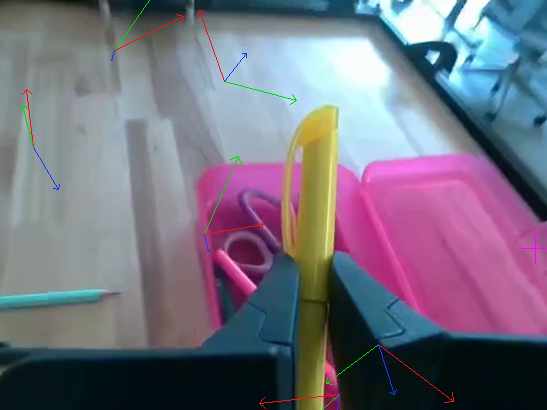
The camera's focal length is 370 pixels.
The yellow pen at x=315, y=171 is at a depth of 9.9 cm.
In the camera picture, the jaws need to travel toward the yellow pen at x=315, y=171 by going up.
